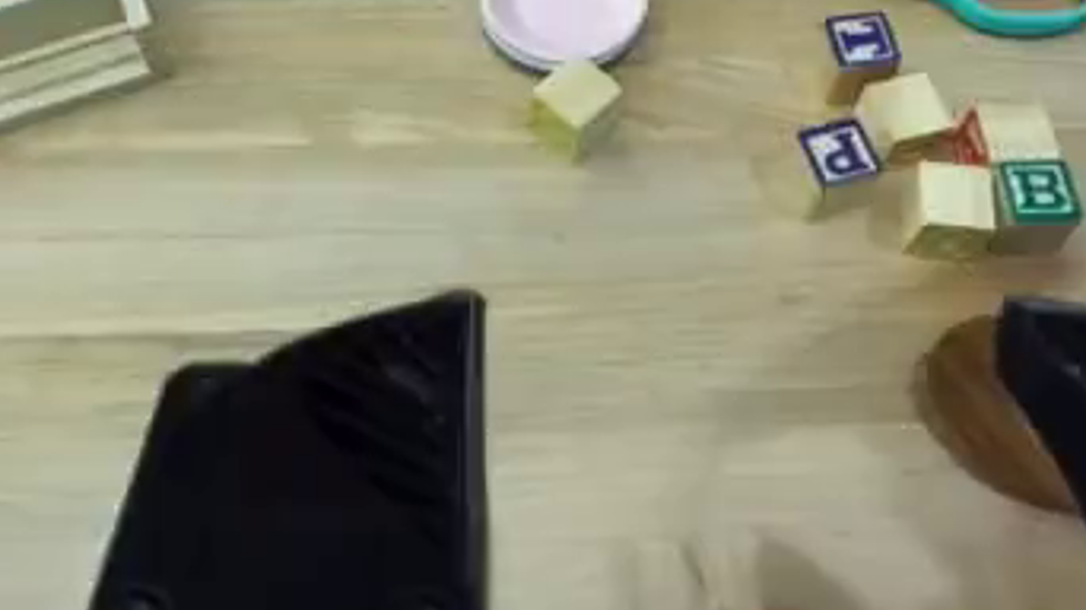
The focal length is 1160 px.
In this image, is the block located at (576, 100) narrower than 0.6in? -> no
